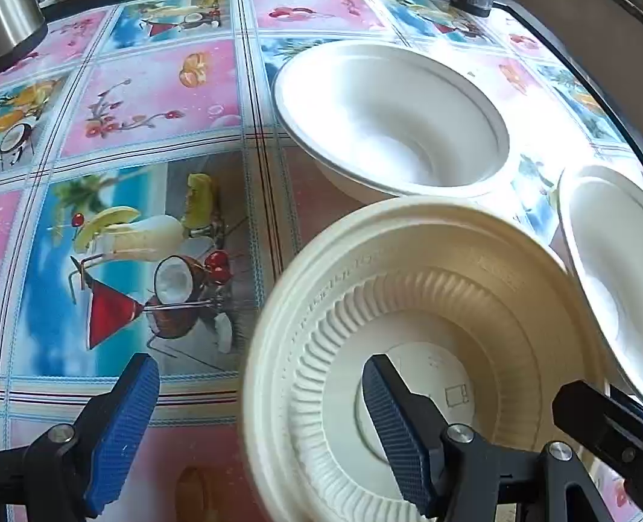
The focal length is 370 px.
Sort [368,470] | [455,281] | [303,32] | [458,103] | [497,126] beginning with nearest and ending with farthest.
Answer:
[368,470]
[455,281]
[497,126]
[458,103]
[303,32]

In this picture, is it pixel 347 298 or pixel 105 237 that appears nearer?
pixel 347 298

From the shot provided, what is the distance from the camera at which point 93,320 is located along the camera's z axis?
0.146 meters

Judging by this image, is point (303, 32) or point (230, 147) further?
point (303, 32)

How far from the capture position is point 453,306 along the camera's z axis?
0.161m

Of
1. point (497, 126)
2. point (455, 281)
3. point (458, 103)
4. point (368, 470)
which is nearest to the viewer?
point (368, 470)

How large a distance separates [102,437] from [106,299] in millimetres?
102

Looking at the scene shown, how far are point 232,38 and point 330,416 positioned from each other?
295mm

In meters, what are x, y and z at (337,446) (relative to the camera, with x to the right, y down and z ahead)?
(0.008, 0.073, 0.135)

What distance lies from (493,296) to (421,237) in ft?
0.158

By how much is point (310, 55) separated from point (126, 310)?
16.5 cm

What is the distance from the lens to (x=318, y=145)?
0.148 m

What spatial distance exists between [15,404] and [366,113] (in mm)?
253

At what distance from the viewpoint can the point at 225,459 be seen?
0.418ft

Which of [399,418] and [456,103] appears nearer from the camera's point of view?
[399,418]

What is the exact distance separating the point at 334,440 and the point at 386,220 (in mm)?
87

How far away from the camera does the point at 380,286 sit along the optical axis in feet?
0.499

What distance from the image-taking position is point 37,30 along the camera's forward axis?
261mm

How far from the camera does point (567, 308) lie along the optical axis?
0.130 meters

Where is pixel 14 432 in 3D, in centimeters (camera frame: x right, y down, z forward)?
(-13.6, 8.0, 11.3)

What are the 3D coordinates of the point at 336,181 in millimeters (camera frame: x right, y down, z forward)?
(7, -36, 167)

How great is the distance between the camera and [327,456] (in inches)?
5.23

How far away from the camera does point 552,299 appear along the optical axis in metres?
0.136
